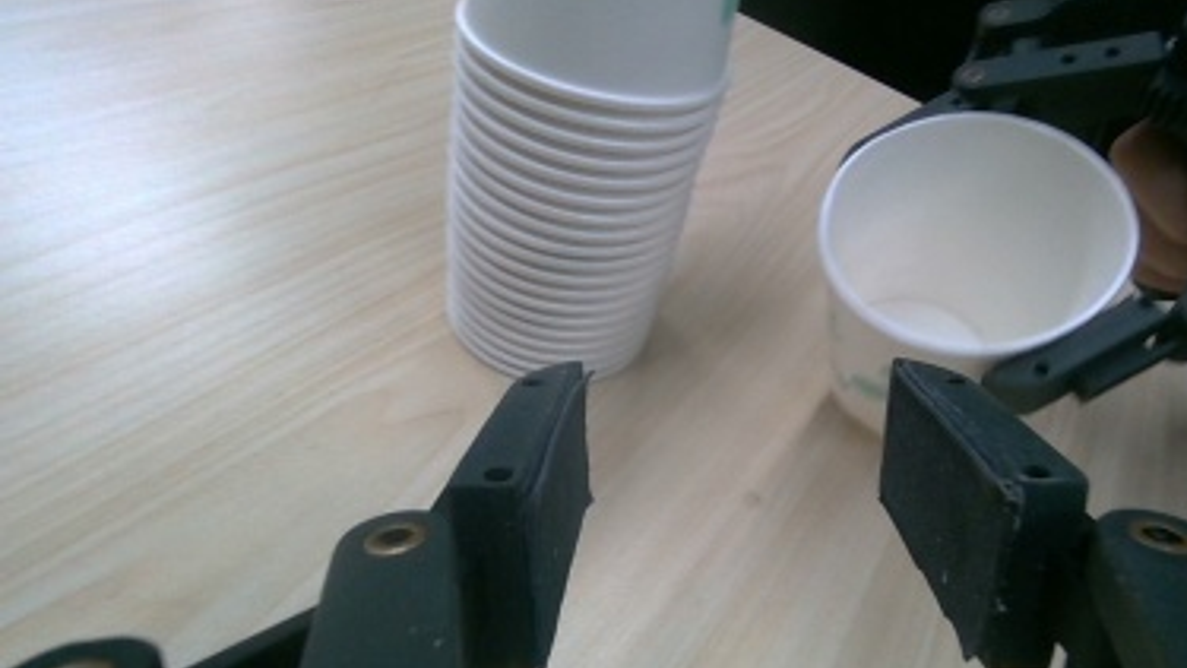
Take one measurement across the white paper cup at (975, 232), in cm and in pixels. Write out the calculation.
Physical span ≈ 7.5 cm
Edge pixels: (829, 310), (1106, 164)
Span in the image = √((1106 - 829)² + (310 - 164)²) = 313 px
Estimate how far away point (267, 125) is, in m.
0.287
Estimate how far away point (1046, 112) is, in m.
0.187
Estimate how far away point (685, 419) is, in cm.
23.3
